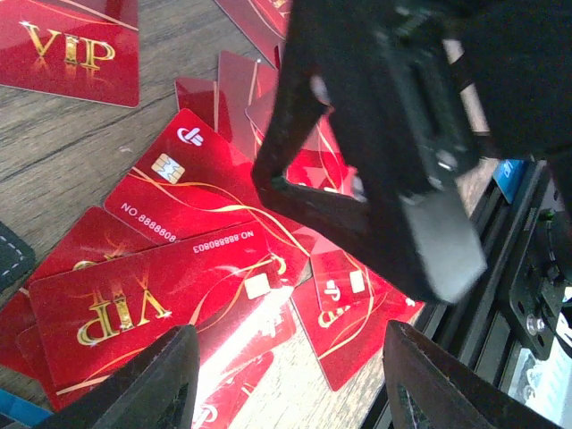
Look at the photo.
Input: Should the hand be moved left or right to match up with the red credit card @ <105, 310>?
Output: Left.
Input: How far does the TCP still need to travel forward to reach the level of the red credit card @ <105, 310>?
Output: 2.1cm.
